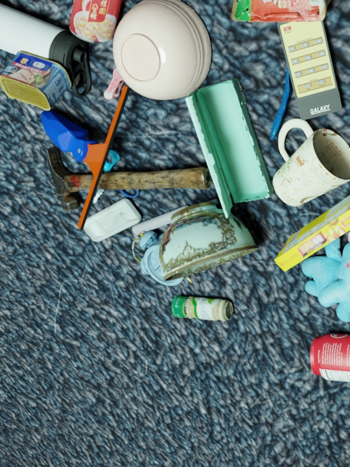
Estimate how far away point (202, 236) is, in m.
0.89
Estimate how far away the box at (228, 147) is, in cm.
86.7
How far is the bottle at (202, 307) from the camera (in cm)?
106.7
